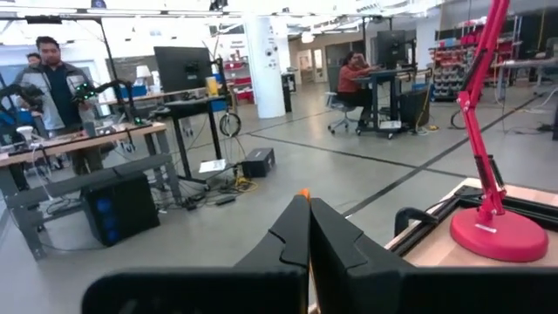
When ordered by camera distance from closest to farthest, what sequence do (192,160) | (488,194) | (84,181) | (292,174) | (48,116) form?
(488,194), (84,181), (48,116), (292,174), (192,160)

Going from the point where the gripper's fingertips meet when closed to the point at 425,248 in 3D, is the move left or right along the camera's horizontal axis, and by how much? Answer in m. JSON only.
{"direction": "right", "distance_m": 0.263}

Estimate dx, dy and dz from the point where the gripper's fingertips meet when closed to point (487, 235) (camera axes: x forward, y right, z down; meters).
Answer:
(0.392, 0.361, 0.118)

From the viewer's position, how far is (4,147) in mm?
2124

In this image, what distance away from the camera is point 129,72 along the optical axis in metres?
5.004

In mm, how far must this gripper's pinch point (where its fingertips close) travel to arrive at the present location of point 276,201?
2604

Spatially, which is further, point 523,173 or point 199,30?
point 199,30

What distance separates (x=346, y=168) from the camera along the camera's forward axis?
3235mm

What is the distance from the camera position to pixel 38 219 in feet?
7.484

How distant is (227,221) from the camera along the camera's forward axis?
2444 millimetres

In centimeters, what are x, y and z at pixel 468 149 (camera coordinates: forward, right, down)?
(330.0, 220.5, -11.9)

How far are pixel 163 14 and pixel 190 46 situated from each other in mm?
3009

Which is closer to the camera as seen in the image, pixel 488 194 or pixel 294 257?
pixel 294 257

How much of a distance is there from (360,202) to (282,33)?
475.1cm

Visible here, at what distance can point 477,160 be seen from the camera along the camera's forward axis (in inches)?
21.54

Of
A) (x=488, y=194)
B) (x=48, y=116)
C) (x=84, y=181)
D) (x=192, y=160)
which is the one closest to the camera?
(x=488, y=194)

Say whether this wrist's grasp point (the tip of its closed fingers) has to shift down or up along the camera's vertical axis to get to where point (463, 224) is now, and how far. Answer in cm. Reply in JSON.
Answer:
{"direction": "down", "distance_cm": 10.7}

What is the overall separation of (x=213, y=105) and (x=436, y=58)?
15.131ft

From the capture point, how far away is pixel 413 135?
4046mm

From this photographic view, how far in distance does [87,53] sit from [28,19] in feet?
7.613

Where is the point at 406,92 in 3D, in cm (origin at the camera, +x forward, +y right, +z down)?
(434.6, 193.6, -104.5)

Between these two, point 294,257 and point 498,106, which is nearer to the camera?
point 294,257

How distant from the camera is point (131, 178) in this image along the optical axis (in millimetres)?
2301

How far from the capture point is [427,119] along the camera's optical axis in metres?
4.400

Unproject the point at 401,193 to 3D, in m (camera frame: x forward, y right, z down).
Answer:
(2.514, 1.071, 0.299)

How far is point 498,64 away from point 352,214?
527.4 cm

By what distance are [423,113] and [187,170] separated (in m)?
3.511
